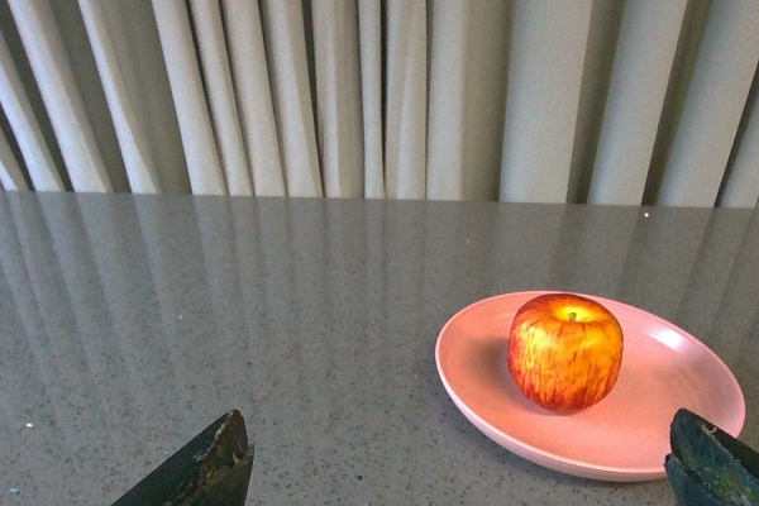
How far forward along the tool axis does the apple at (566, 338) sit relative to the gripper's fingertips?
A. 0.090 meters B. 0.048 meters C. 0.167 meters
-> C
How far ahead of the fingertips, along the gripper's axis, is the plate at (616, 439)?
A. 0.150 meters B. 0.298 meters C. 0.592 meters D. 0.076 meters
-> A
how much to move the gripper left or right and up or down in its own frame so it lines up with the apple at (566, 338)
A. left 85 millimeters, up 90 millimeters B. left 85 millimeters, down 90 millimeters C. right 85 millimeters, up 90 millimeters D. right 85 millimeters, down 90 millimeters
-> D
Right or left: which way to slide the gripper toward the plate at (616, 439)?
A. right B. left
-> A
